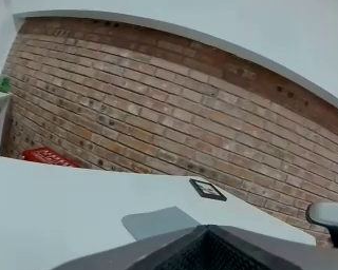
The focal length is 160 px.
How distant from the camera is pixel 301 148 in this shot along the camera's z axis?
70.5cm

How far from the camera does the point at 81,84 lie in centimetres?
96.9

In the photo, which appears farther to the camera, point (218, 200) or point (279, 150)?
point (279, 150)

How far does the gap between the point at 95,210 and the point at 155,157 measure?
57.3 centimetres

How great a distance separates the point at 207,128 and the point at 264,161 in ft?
1.187

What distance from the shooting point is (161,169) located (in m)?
0.852

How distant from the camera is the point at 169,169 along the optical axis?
845 millimetres

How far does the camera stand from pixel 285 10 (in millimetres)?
610

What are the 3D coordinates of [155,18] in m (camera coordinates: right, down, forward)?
(-0.096, -0.605, 0.746)

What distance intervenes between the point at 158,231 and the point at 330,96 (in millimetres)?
1009

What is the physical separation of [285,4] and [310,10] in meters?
0.181

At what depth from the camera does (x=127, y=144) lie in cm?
89.4

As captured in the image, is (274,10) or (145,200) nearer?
(145,200)

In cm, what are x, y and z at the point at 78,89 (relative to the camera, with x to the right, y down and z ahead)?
(-57.7, -28.9, 97.2)

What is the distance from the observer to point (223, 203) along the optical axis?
519 millimetres

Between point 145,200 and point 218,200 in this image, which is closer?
point 145,200

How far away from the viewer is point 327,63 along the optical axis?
0.565m

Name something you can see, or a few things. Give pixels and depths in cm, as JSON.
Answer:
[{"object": "notebook", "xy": [155, 223], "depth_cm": 31.1}]
